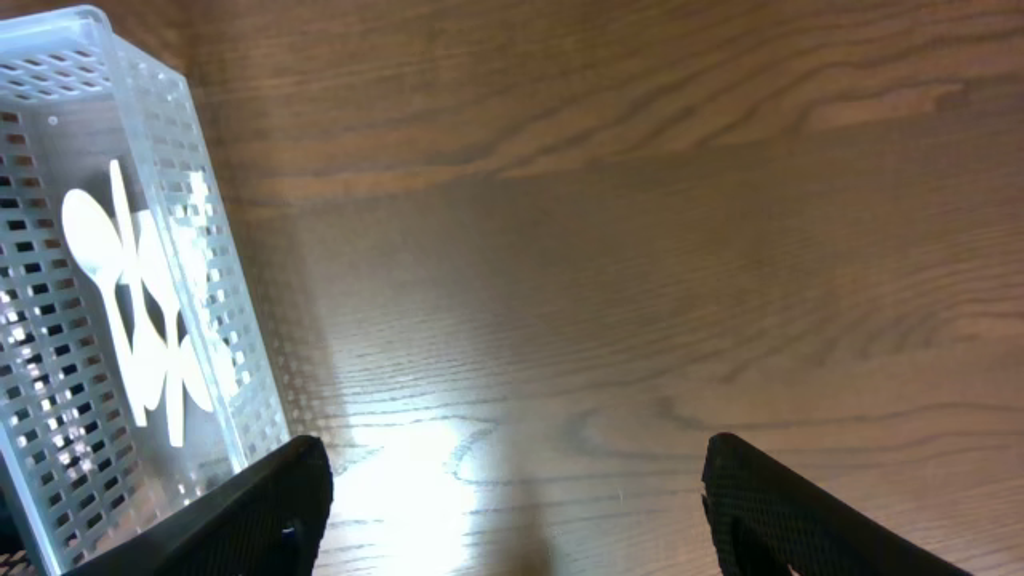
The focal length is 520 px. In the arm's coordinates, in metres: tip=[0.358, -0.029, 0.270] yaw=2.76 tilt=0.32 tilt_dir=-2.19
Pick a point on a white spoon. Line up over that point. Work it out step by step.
White spoon: at (93, 242)
Spot straight below the gripper: (478, 287)
Offset right in the image: about -0.253 m
Offset up in the image: about 0.034 m
Image right, in the arm's axes = (cos(yaw), sin(yaw)) = (cos(2.76), sin(2.76)) = (-0.928, 0.372)
Image up, in the arm's axes = (-sin(yaw), cos(yaw)) = (-0.372, -0.928)
Move = offset right * image right + offset up * image up = -0.253 * (-0.928, 0.372) + 0.034 * (-0.372, -0.928) = (0.222, -0.126) m
New position = tip + move = (0.358, -0.029) + (0.222, -0.126) = (0.580, -0.155) m
Distance to move = sqrt(0.222^2 + (-0.126)^2) = 0.255 m
Lined up already (within 0.02 m)? 0.255 >= 0.02, so no
